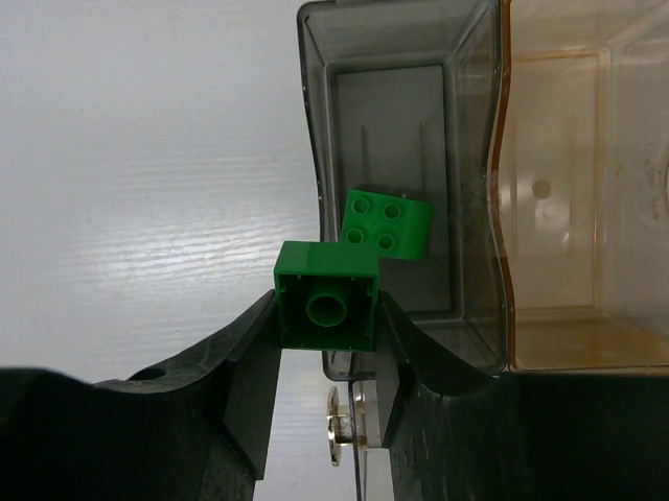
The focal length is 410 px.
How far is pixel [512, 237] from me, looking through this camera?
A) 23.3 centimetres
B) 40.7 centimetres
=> A) 23.3 centimetres
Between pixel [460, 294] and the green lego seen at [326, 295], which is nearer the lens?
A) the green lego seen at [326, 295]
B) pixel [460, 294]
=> A) the green lego seen at [326, 295]
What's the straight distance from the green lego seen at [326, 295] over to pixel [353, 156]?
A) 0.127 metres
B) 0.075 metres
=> A) 0.127 metres
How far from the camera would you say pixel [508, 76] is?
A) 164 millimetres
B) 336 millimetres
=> A) 164 millimetres
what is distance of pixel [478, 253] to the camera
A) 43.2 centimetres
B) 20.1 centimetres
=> B) 20.1 centimetres
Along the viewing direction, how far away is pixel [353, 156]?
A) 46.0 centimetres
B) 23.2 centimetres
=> B) 23.2 centimetres
